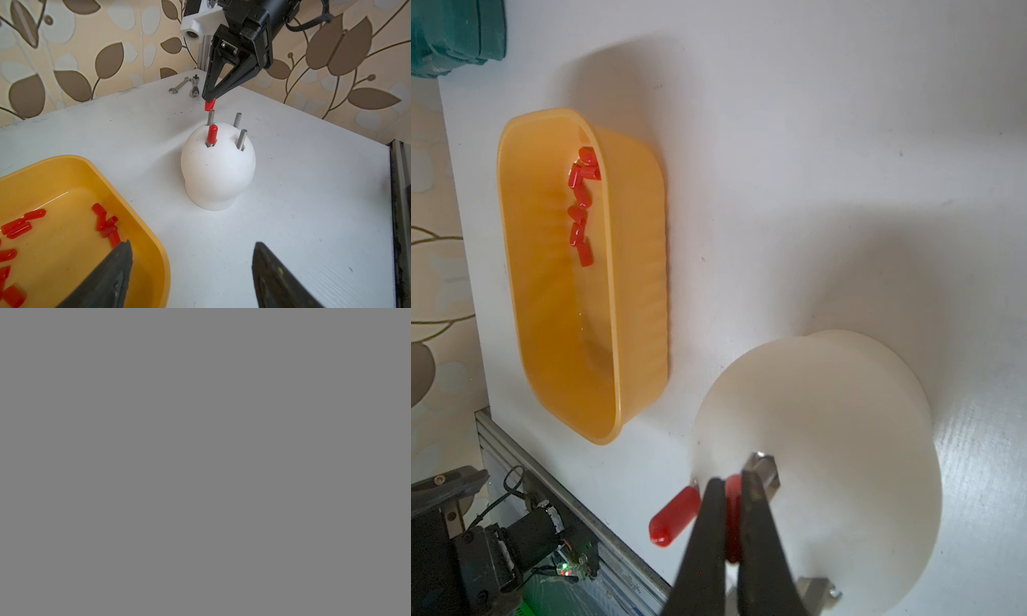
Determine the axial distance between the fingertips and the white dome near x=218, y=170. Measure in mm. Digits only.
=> 126
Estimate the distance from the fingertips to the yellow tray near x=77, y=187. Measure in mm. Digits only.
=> 265
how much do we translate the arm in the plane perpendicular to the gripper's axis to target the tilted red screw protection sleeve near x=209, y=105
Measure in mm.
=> 28 right and 29 up
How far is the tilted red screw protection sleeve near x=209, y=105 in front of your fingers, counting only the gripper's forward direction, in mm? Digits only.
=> 211
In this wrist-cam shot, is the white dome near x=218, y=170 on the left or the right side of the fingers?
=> right
